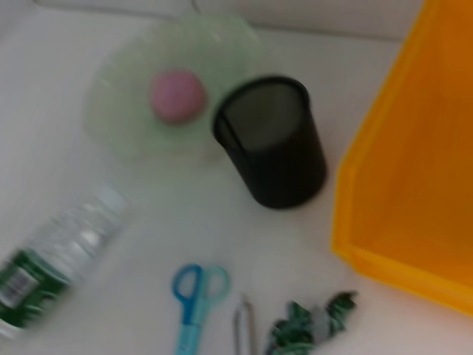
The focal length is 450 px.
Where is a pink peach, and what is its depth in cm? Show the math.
Pixel: (178, 95)
Endpoints: (150, 102), (205, 90)
Size in the image = √((205 − 150)² + (102 − 90)²) = 56 px
True size ≈ 6.3 cm
Depth = focal length × true size / size in the image = 450 × 6.3 / 56 = 50.6 cm
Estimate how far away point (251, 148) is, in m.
0.36
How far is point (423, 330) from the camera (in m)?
0.32
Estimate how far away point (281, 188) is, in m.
0.39
